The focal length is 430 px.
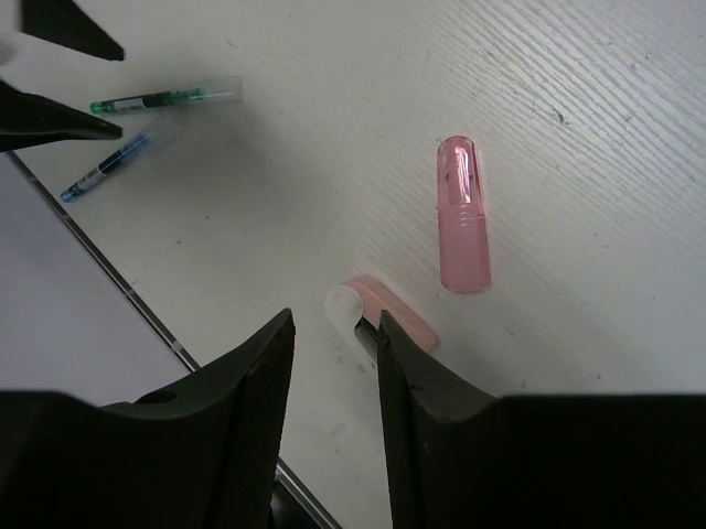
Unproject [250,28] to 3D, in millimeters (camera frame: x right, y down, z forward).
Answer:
(-67, -159, 280)

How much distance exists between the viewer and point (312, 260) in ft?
0.949

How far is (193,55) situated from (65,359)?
30.9 centimetres

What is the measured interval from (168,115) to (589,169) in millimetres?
283

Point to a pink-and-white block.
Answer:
(404, 319)

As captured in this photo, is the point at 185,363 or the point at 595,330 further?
the point at 185,363

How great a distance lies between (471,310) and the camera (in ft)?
0.830

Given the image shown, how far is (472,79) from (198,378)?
0.705 feet

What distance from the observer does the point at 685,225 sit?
0.675 ft

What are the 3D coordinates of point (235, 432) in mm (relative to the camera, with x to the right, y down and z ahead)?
(-20, 28, 74)

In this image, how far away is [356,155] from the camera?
0.266 metres

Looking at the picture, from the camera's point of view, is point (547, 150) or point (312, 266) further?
point (312, 266)

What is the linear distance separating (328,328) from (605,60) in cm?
21.7

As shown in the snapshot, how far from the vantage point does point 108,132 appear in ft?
0.781

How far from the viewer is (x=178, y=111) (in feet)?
1.030

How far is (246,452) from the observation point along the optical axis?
8.2 cm

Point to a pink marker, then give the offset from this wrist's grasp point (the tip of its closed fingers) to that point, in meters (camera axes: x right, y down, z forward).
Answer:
[463, 215], offset (0.067, -0.047, 0.087)

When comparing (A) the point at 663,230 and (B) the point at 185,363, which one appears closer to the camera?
(A) the point at 663,230

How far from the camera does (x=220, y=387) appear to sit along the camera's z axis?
0.083 m
